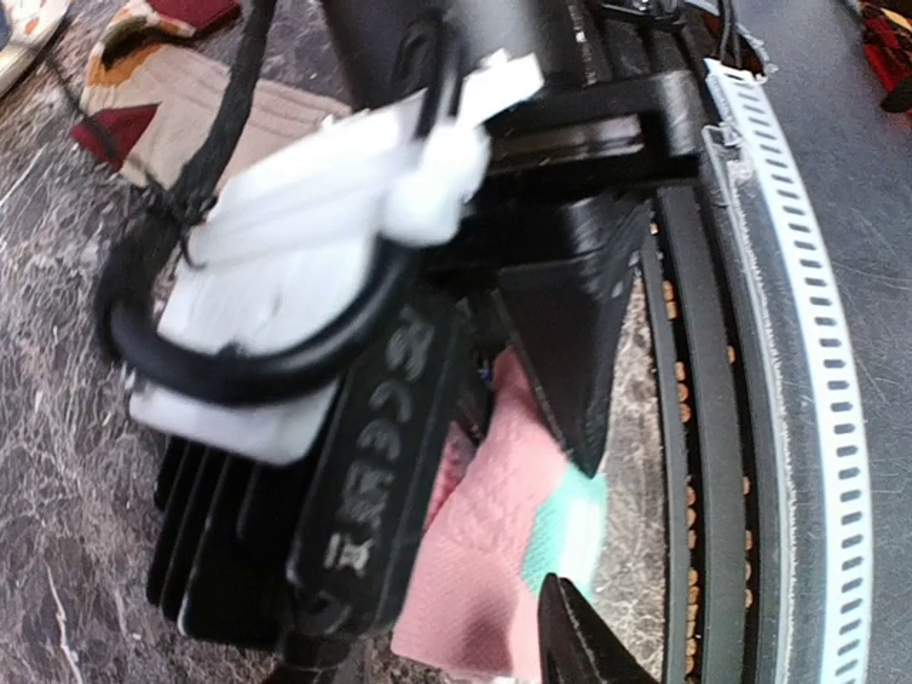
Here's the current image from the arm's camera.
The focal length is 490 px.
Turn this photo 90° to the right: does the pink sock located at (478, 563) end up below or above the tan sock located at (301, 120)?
below

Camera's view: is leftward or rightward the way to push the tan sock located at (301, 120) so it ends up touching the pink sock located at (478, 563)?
rightward

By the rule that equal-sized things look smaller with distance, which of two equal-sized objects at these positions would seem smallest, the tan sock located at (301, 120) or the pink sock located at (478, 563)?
the tan sock

